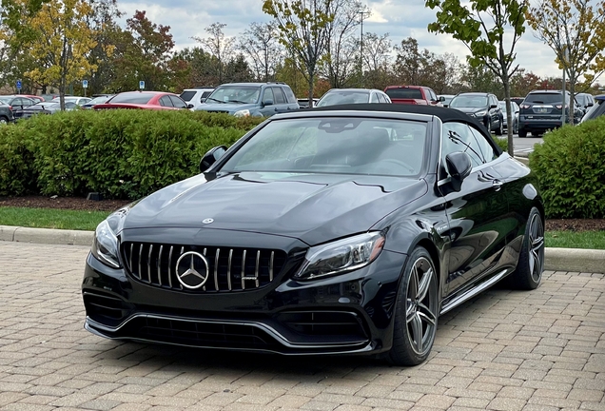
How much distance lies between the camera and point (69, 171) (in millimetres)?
14008

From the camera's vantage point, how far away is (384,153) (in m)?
6.51

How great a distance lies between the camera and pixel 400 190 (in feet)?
19.3

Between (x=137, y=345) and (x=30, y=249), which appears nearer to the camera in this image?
(x=137, y=345)

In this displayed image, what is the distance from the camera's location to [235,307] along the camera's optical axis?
5.16 metres

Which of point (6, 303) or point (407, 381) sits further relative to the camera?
point (6, 303)

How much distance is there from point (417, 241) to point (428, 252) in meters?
0.30

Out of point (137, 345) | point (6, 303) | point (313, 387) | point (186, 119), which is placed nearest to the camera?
point (313, 387)

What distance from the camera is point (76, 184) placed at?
14.0m

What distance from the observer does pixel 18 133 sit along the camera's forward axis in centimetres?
1437

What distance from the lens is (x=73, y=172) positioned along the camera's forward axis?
1400 centimetres

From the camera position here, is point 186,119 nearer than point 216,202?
No

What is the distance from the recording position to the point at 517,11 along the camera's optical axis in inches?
559

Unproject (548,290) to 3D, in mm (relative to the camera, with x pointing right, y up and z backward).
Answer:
(2111, -731, -8180)

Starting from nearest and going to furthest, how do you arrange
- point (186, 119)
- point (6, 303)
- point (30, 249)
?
point (6, 303)
point (30, 249)
point (186, 119)

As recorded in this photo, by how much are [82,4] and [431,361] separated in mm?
31300

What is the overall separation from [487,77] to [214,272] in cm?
6870

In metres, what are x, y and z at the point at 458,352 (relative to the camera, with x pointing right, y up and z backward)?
(0.99, -0.93, -6.00)

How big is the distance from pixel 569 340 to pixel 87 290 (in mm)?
3142

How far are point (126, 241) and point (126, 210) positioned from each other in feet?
1.75

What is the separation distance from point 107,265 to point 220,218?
2.43ft

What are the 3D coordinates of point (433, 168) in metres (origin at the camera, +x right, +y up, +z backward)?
(0.87, 0.24, -6.37)

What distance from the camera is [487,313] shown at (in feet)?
23.7
